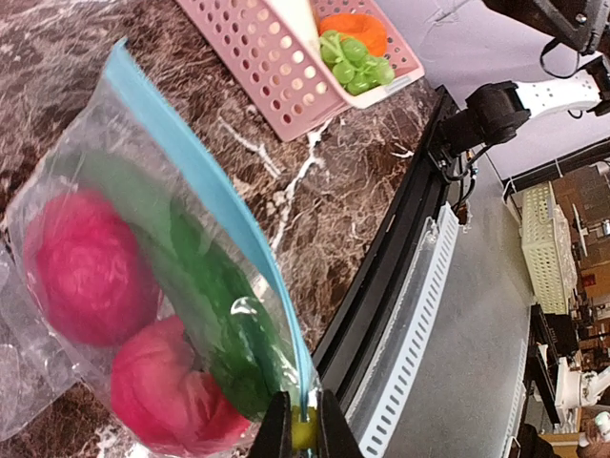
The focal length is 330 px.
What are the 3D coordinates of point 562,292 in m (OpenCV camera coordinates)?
(0.623, 0.145, 0.580)

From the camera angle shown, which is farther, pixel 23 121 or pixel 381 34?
pixel 381 34

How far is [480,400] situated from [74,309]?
490 millimetres

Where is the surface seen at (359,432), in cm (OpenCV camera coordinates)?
(5.3, 17.2, 23.8)

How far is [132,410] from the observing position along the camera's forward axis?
0.11 meters

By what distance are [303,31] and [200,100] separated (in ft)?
0.32

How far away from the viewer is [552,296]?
23.89 inches

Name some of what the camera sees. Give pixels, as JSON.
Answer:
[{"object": "zip-top bag", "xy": [144, 182]}, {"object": "dark green cucumber", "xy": [224, 325]}]

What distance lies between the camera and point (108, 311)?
118mm

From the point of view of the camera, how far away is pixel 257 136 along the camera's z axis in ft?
0.87

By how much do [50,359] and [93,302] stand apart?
60mm

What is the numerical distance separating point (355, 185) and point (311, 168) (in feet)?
0.19

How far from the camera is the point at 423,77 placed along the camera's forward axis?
0.56 metres

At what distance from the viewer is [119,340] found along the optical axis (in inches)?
4.81

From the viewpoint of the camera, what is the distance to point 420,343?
317mm

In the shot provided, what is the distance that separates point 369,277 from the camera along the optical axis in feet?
0.99

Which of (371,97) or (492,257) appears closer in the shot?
(371,97)

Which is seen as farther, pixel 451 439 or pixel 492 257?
pixel 492 257
